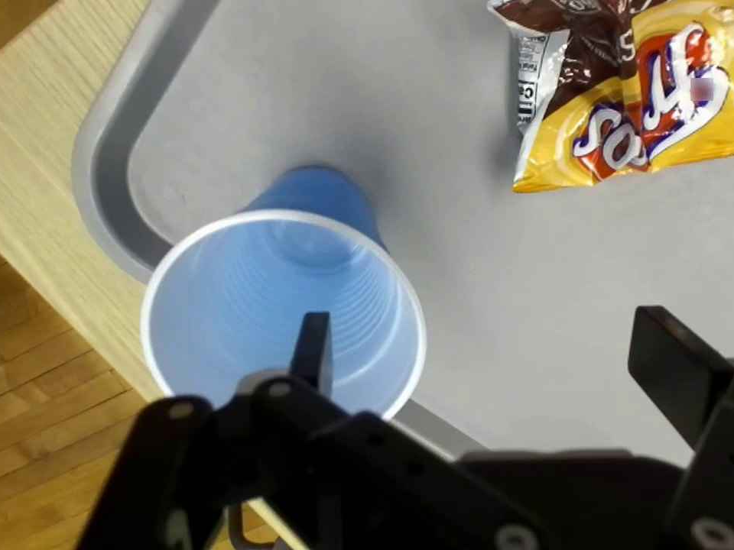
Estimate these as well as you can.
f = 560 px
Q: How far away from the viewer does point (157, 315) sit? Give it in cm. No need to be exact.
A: 18 centimetres, roughly.
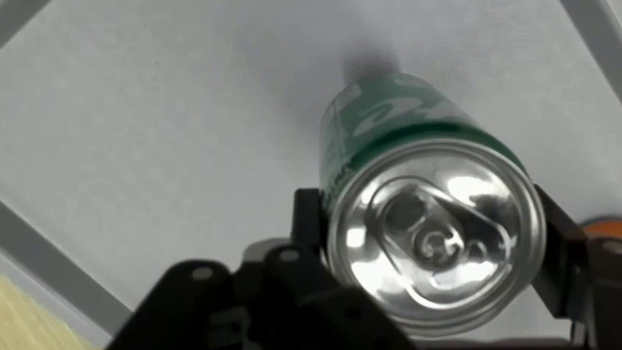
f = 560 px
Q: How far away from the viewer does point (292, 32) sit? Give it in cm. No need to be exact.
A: 24 centimetres, roughly.
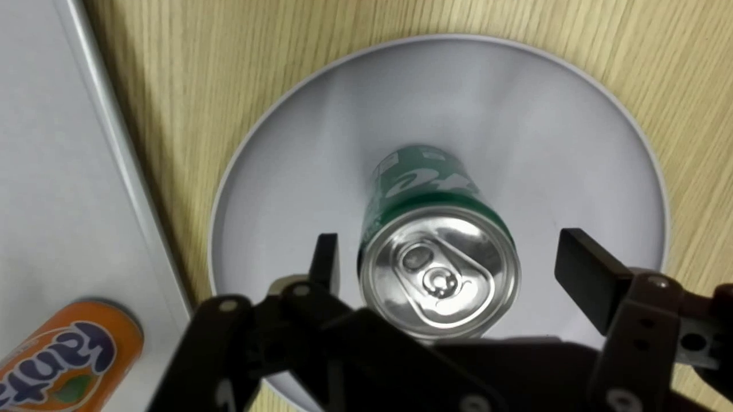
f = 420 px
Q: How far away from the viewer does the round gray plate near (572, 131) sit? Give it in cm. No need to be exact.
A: 23 centimetres, roughly.
